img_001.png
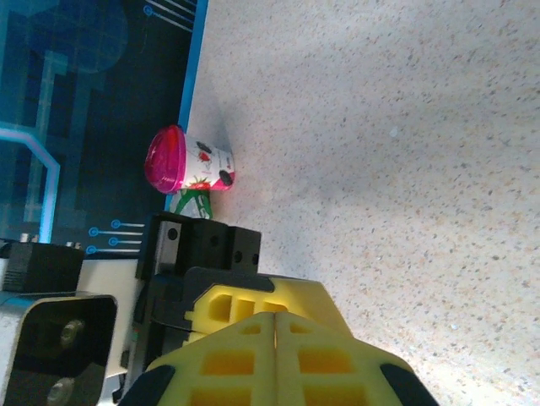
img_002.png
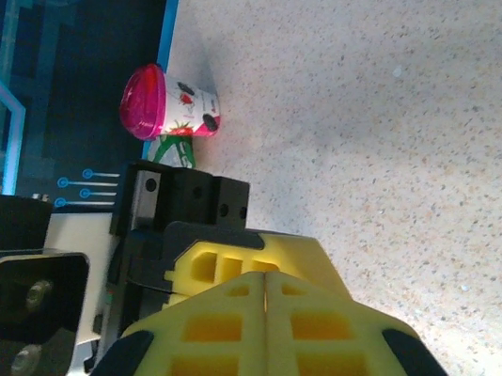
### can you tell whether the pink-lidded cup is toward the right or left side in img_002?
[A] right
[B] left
B

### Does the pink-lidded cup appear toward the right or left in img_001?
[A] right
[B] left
B

